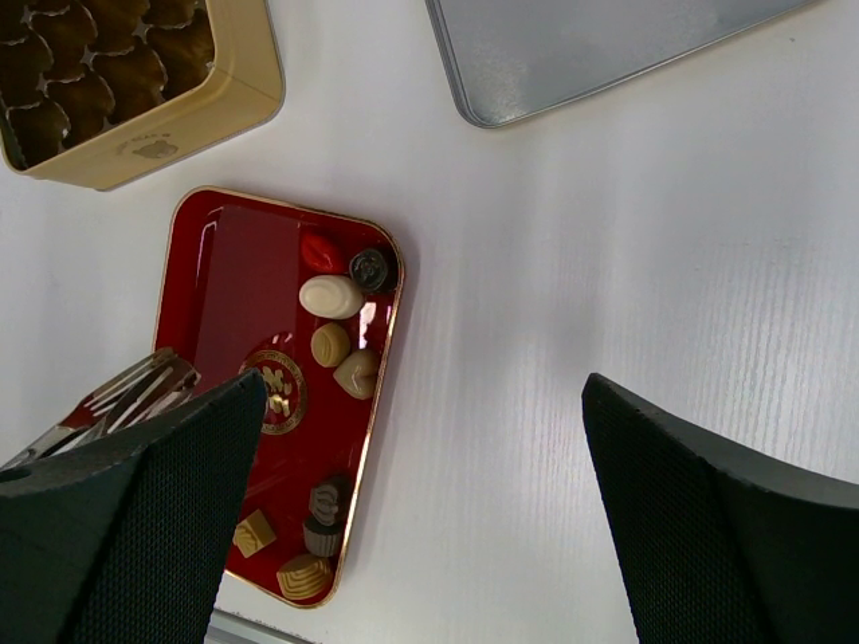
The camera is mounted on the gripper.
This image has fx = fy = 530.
### Pushing the gold box at <239, 94> leftward: does that bring it nearer the image centre?
No

### If you counted objects on each side of the photo's vertical midline, which side's count, right or left, would leave out the gold box at <239, 94>?
Right

